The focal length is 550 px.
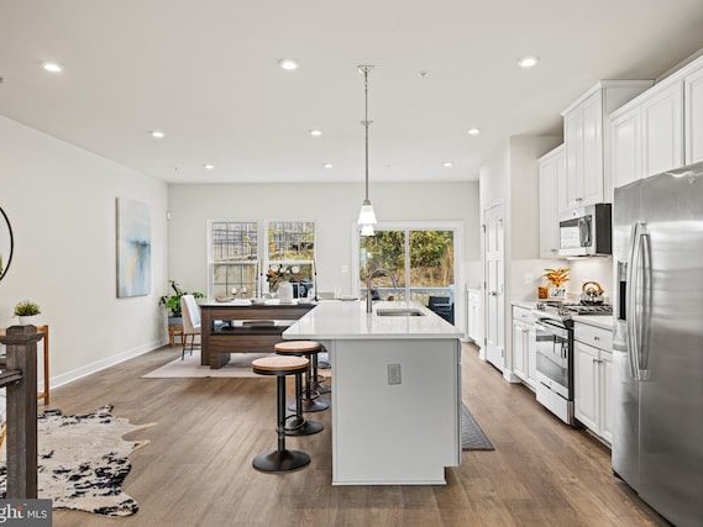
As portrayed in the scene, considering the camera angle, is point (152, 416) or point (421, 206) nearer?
point (152, 416)

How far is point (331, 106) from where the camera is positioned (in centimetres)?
481

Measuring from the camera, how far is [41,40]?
11.2 feet

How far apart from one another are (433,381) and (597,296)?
7.74 ft

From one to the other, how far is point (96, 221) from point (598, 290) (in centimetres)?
567

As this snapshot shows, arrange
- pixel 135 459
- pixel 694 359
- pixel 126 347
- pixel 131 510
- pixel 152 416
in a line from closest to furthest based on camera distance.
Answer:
pixel 694 359, pixel 131 510, pixel 135 459, pixel 152 416, pixel 126 347

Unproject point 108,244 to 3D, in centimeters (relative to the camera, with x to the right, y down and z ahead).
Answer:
(-308, -23, 699)

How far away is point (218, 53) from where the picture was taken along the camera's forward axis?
11.9 ft

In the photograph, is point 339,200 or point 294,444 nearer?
point 294,444

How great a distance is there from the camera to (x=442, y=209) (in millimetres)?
9027

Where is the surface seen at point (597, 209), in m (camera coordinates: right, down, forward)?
(1.89, -0.42, 4.19)

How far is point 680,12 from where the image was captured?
3070 mm

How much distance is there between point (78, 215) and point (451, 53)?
4714 millimetres

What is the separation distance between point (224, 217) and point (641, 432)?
24.6 feet

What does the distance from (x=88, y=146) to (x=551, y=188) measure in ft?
16.7

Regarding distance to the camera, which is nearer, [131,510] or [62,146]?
[131,510]

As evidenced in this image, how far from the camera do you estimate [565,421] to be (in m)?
4.21

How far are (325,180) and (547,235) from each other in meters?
4.29

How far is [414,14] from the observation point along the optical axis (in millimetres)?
3056

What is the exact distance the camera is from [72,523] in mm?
2717

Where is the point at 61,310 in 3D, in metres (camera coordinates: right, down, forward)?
(-3.11, 0.50, 5.94)

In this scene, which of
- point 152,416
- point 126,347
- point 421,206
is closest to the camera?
point 152,416

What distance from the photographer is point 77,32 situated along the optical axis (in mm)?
3298
